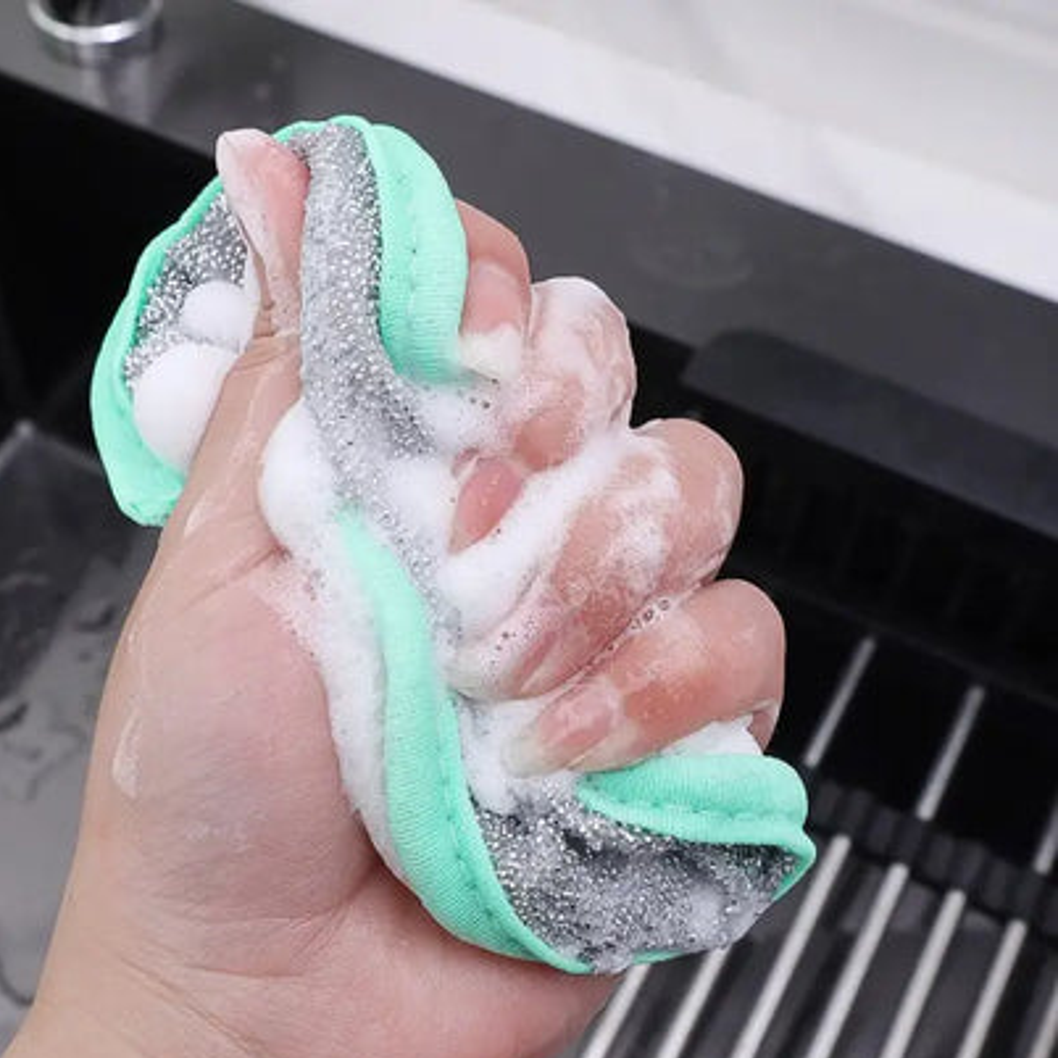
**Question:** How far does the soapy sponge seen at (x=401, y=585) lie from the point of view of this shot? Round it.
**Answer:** 14 inches

